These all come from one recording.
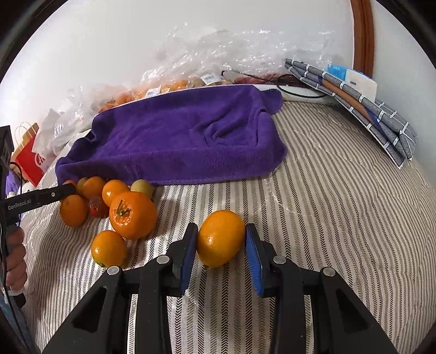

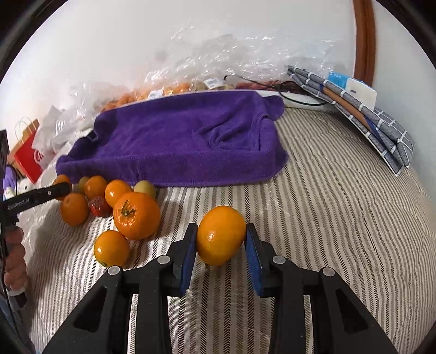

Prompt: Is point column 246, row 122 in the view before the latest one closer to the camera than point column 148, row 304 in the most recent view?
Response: No

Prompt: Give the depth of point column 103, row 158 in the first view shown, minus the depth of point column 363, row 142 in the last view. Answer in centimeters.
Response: -6 cm

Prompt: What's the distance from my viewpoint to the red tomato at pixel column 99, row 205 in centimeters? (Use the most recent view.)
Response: About 15 cm

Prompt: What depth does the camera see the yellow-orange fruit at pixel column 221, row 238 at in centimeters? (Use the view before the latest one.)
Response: About 10 cm

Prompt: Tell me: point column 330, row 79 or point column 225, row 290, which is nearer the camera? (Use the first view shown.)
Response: Point column 225, row 290

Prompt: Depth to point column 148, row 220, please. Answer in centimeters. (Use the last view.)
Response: About 12 cm

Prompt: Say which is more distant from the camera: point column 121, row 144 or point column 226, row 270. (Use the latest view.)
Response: Point column 121, row 144

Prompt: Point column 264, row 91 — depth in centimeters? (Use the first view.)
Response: About 27 cm

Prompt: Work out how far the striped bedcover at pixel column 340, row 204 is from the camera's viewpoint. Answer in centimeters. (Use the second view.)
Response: About 14 cm

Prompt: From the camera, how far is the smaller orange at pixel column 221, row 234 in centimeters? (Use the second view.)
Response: About 10 cm

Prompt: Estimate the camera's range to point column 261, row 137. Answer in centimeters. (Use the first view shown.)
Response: About 16 cm

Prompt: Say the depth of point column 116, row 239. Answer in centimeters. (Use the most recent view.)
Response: About 11 cm

